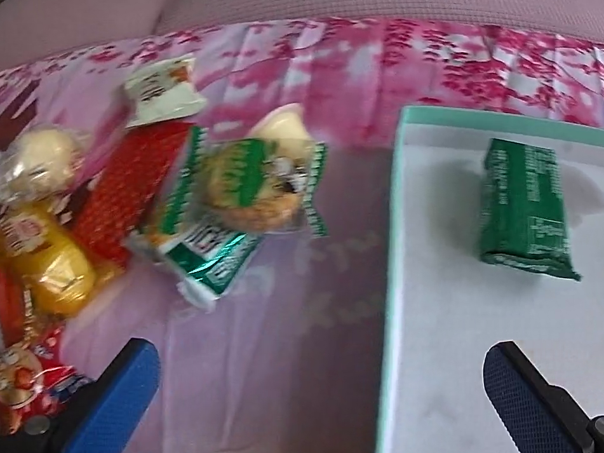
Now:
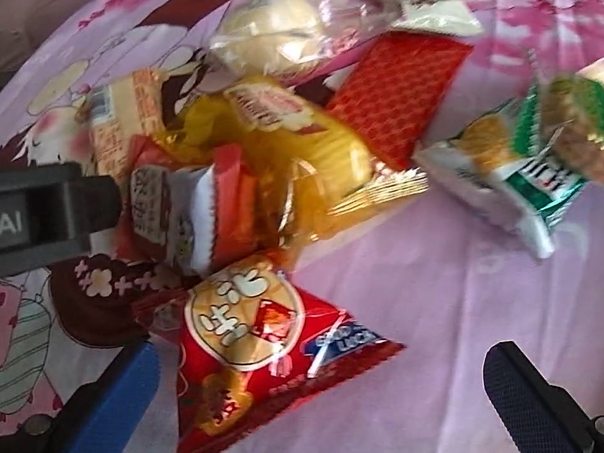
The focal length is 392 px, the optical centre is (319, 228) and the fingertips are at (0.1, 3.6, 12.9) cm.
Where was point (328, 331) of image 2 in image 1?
[60, 381]
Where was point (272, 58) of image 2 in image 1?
[30, 190]
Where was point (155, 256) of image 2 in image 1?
out of view
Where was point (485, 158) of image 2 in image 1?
[155, 238]
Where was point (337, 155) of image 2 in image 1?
[59, 262]
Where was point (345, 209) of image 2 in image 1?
[68, 298]
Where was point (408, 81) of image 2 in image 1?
[133, 176]
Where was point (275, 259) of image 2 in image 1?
[31, 339]
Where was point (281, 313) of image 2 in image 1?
[27, 373]
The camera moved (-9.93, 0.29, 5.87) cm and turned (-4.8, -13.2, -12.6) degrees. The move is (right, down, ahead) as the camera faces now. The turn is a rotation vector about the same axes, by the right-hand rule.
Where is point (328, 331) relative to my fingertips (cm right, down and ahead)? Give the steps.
Match in image 1: (60, 381)
Lens distortion: too large to triangulate
Depth ≈ 11.6 cm
Right of the camera = (x − centre x) × depth / focal length = (328 − 319) × 11.6 / 392 = 0.3 cm
Down from the camera = (y − centre y) × depth / focal length = (331 − 228) × 11.6 / 392 = 3.0 cm
From the fingertips = (right, down, depth) − fingertips = (0.3, 3.0, 11.6) − (0.1, 3.6, 12.9) = (0.2, -0.6, -1.3) cm
Between the fingers? yes
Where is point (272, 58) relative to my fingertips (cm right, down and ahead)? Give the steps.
Match in image 1: (30, 190)
Lens distortion: too large to triangulate
Depth ≈ 16.6 cm
Right of the camera ≈ -2.1 cm
Down from the camera ≈ -7.8 cm
From the fingertips = (right, down, depth) − fingertips = (-2.1, -7.8, 16.6) − (0.1, 3.6, 12.9) = (-2.2, -11.4, 3.7) cm
Between the fingers? no
